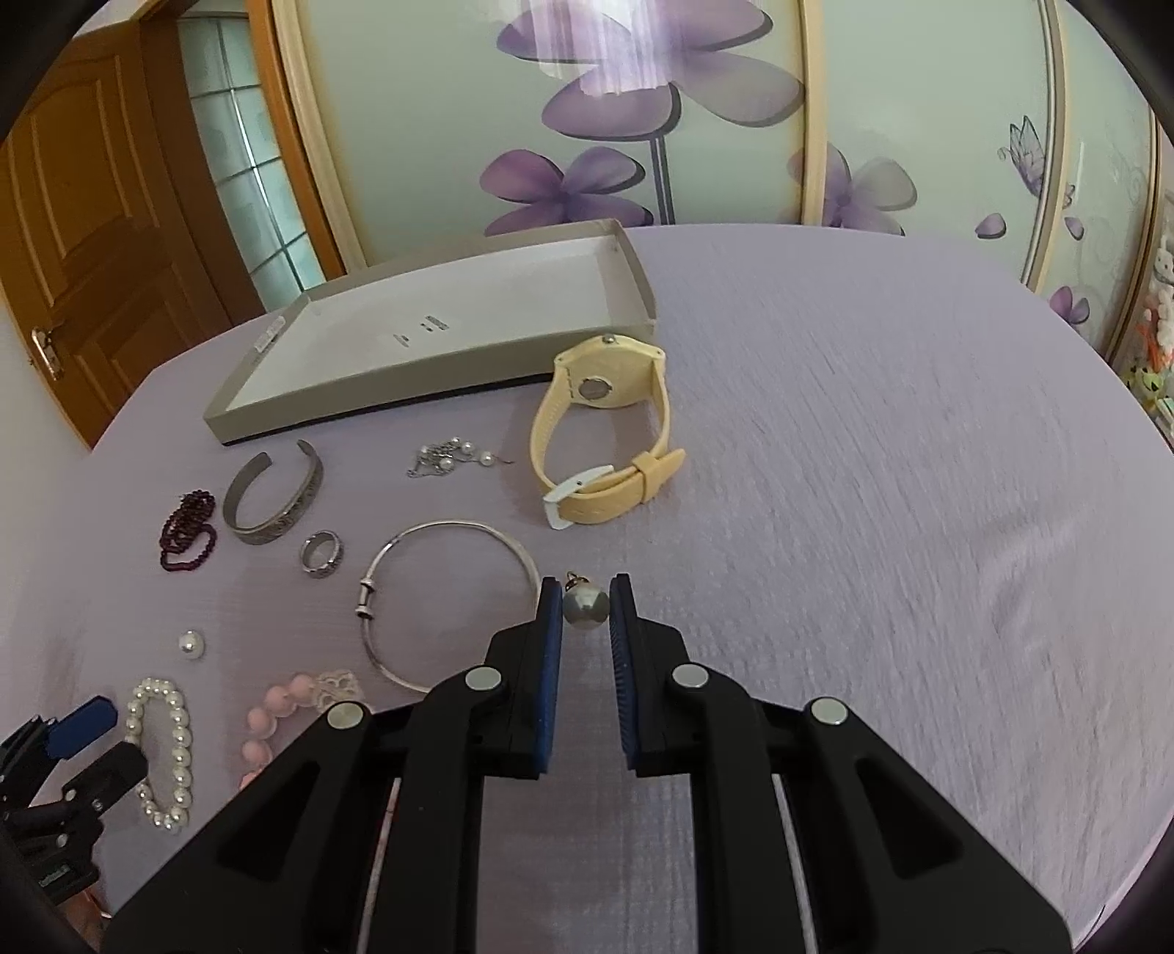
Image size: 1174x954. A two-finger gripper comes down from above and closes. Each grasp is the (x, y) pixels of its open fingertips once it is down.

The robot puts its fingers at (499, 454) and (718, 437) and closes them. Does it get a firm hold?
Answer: Yes

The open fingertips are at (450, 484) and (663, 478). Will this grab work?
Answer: No

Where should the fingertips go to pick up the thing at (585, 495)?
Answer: [[509, 456], [699, 433]]

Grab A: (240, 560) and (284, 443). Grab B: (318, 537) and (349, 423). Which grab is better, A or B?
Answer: A

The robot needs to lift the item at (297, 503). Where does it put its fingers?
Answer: [[216, 530], [335, 456]]

